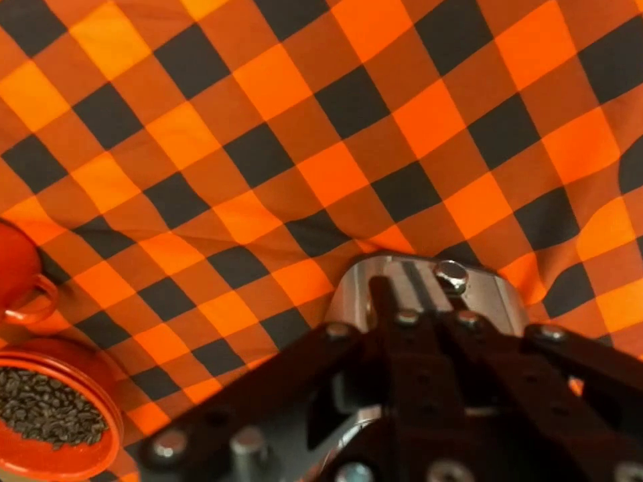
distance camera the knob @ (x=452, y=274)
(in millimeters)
353 mm

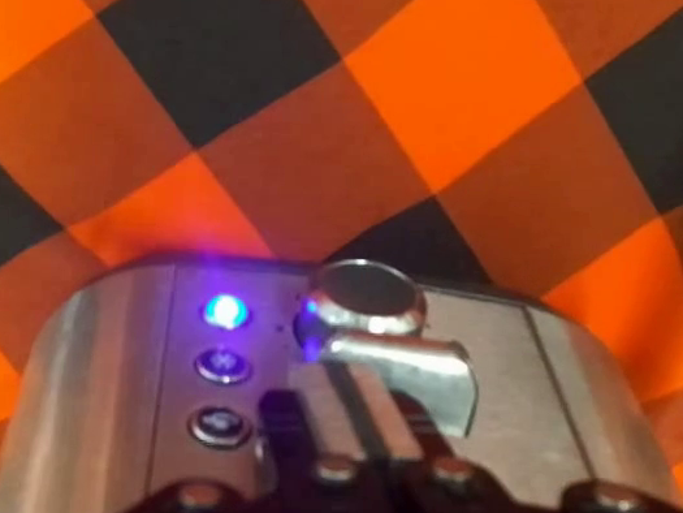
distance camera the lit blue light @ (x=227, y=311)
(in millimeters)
204 mm

